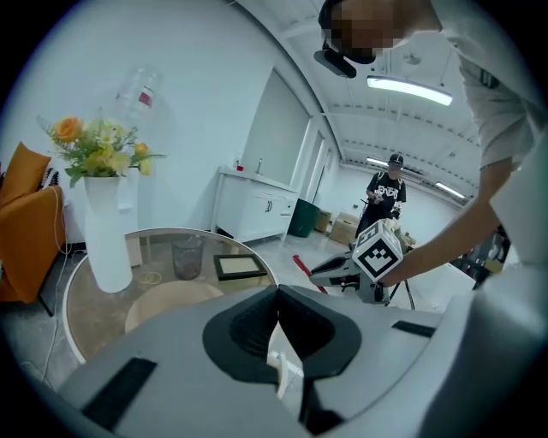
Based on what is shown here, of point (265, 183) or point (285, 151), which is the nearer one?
point (265, 183)

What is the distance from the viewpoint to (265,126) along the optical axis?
1573mm

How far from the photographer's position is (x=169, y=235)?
17.81 inches

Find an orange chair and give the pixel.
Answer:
(20, 214)

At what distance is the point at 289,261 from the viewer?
139.4 centimetres

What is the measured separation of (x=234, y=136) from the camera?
3.965 feet

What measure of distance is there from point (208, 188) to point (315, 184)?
10.368 ft

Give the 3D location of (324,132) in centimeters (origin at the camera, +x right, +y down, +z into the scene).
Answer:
(127.1, -231.5, 290.9)

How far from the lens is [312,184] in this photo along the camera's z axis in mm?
3522

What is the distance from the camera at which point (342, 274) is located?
22.6 centimetres

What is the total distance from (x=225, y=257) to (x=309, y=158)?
2.902m

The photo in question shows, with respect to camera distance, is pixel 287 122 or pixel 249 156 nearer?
pixel 249 156

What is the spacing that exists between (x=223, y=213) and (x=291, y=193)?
2.817 ft

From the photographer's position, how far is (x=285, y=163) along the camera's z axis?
2268mm

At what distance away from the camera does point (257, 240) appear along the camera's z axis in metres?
1.678

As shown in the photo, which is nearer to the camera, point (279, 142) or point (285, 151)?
point (279, 142)

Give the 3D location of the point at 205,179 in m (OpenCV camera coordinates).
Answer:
(-0.690, -0.400, 1.147)

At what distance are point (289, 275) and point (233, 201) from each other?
861 mm
